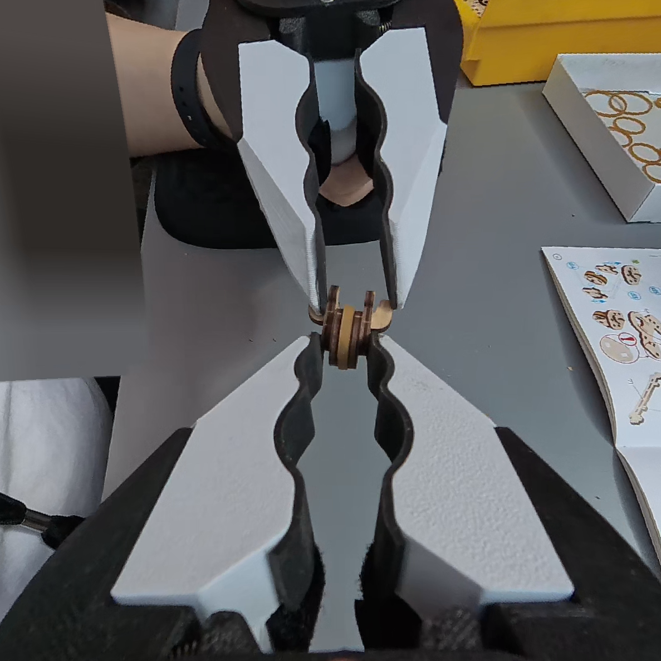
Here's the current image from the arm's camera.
(1) How far does the camera sit from the sub-assembly near (348, 328), in cm?
Solution: About 14.0 cm
(2) How far does the camera sit from the point at (397, 163), in cm?
Solution: About 15.2 cm
(3) How far does the camera sit from the point at (159, 456), in cm?
Solution: About 8.6 cm
(4) How far does the camera sit from the point at (605, 431), in cm?
Solution: About 23.9 cm
(5) How far does the camera sit from the point at (567, 543), in cm?
Solution: About 6.6 cm
(6) How far does the camera sit from the point at (147, 136), in cm?
Solution: About 33.4 cm
